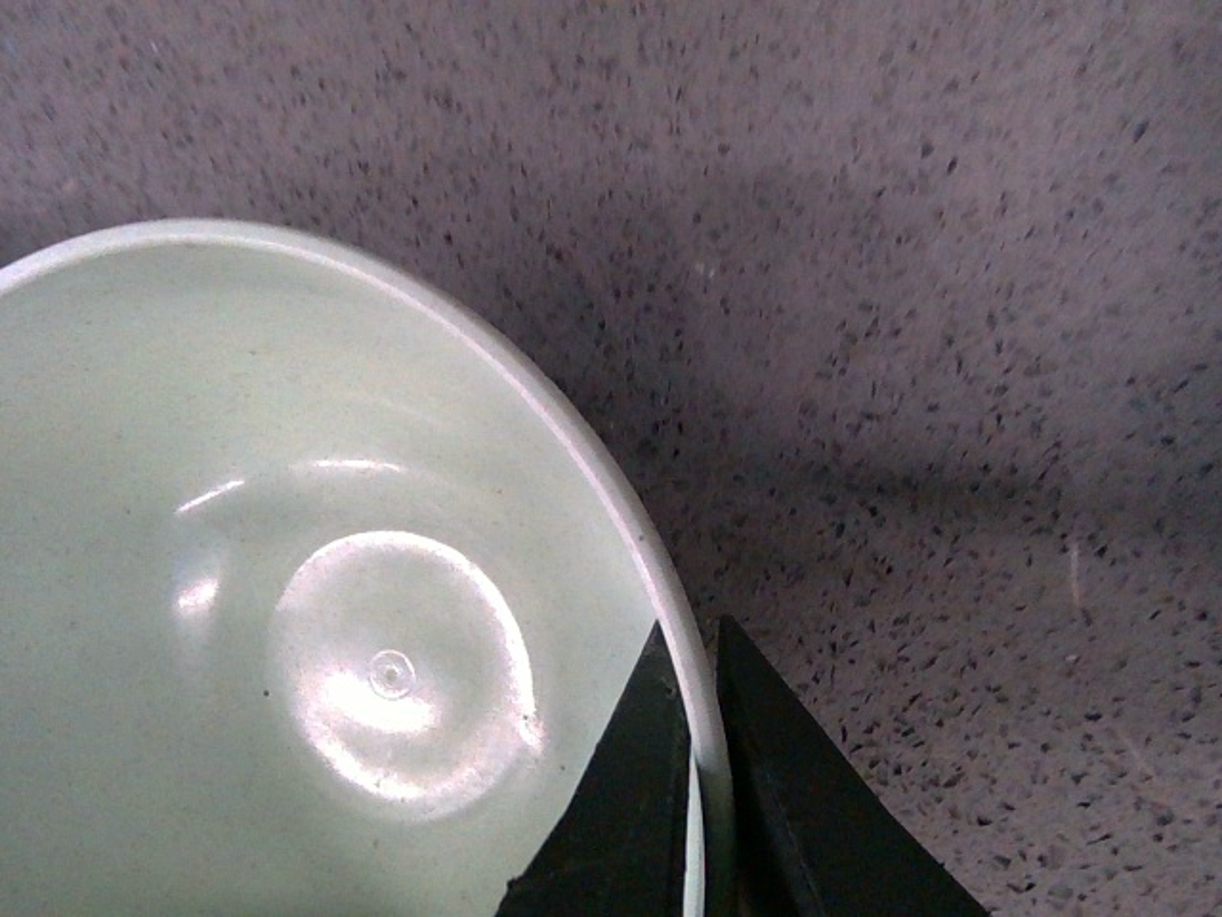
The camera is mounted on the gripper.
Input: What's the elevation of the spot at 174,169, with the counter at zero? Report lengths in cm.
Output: 0.0cm
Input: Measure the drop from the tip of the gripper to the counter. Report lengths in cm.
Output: 5.3cm
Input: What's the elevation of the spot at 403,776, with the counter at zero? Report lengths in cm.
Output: 1.9cm
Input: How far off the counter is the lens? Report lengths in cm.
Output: 15.4cm
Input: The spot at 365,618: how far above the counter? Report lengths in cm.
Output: 2.1cm
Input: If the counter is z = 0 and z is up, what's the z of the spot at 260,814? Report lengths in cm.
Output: 2.3cm
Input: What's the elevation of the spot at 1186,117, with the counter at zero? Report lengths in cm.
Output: 0.0cm
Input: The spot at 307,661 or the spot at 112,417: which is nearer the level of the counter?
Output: the spot at 307,661
